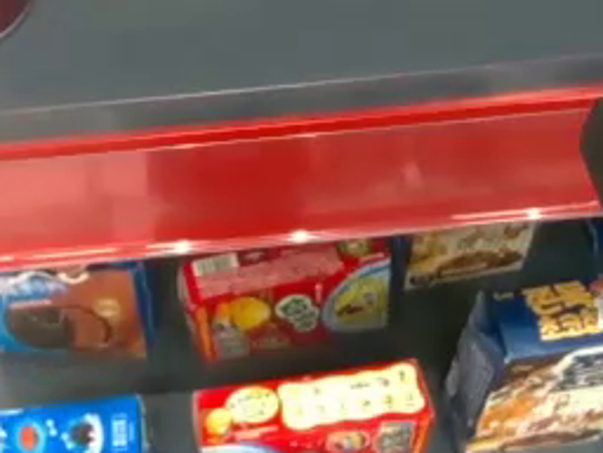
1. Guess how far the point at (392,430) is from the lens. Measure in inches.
20.1 in
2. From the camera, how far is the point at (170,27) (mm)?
231 mm
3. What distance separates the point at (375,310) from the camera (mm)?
598 mm
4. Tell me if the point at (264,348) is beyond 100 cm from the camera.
no
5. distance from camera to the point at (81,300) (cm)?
55.2 cm
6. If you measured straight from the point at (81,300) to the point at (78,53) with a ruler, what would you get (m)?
0.358 m
